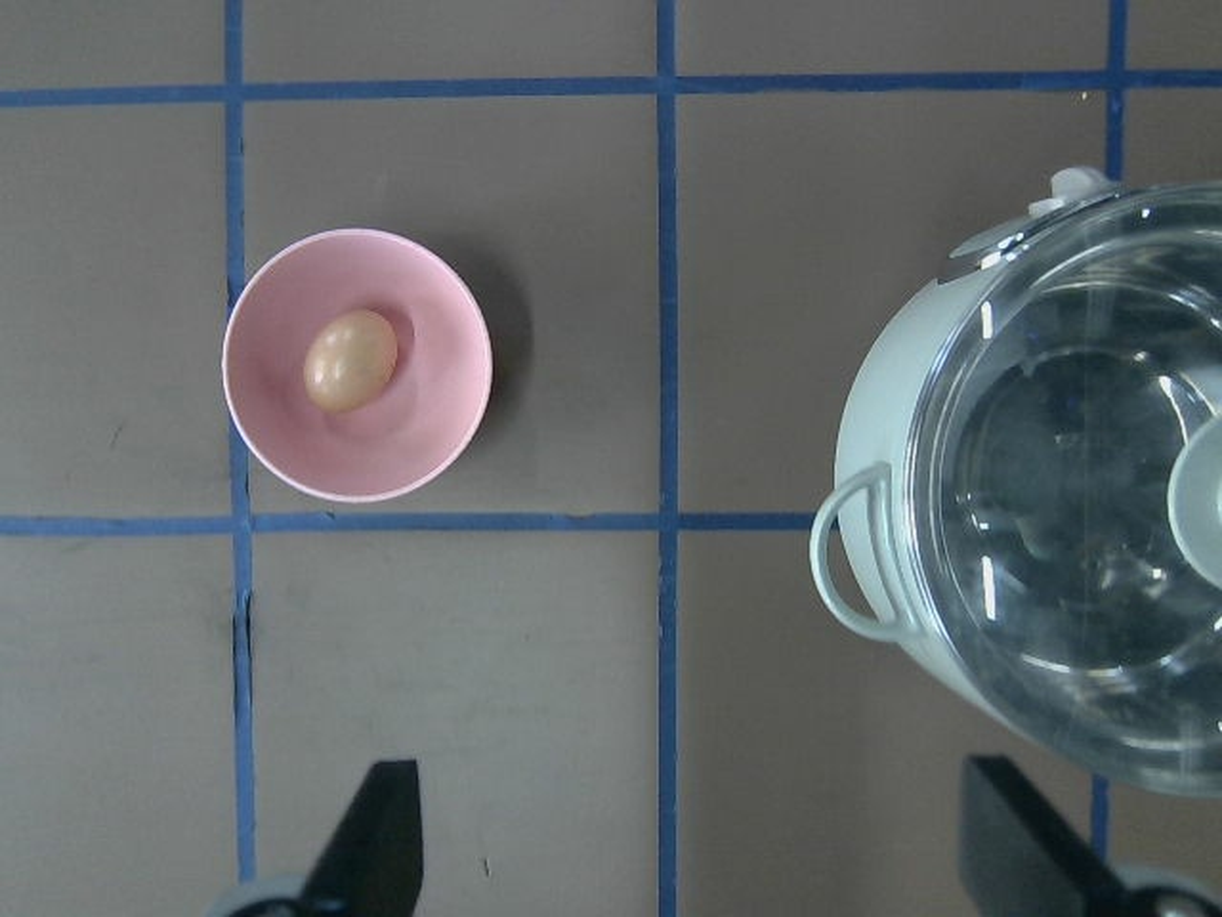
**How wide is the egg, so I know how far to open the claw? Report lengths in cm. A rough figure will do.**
5 centimeters.

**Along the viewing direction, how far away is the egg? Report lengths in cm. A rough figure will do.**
46 centimeters.

